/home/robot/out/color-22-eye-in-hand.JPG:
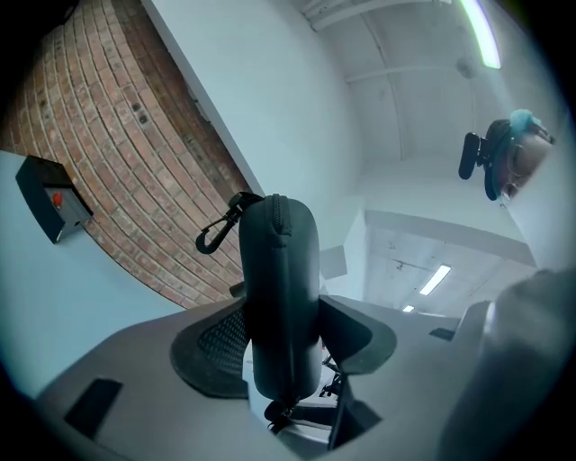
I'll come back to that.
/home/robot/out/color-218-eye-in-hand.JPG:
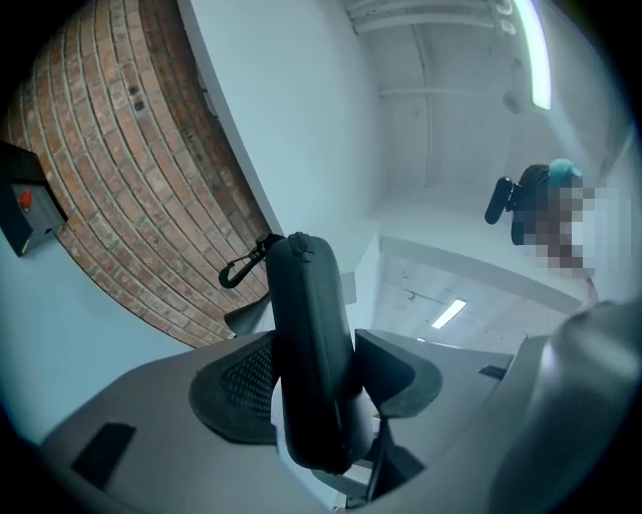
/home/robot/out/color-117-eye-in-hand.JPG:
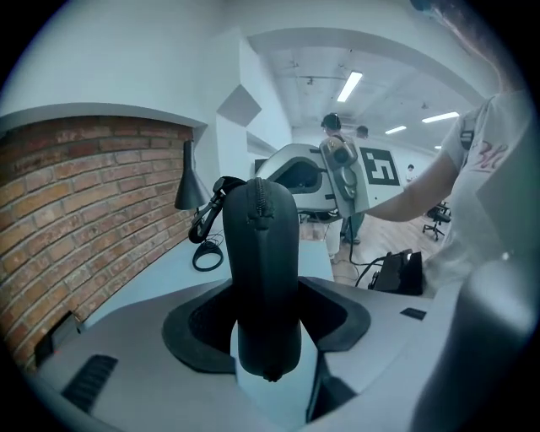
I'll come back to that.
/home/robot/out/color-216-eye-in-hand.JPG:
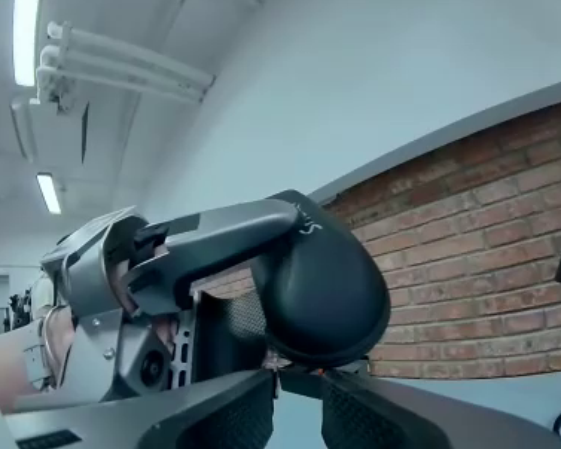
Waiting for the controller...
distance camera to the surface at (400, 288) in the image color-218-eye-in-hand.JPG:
2.939 m
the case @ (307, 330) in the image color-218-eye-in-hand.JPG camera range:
0.093 m
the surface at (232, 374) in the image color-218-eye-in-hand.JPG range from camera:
0.057 m
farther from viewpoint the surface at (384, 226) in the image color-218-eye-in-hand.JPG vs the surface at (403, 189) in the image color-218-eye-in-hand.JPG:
the surface at (403, 189) in the image color-218-eye-in-hand.JPG
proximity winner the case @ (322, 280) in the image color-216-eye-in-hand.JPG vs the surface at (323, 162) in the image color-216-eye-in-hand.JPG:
the case @ (322, 280) in the image color-216-eye-in-hand.JPG
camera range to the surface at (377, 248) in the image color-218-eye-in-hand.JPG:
1.232 m
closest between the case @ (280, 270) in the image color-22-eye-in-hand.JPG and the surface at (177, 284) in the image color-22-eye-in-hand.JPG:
the case @ (280, 270) in the image color-22-eye-in-hand.JPG
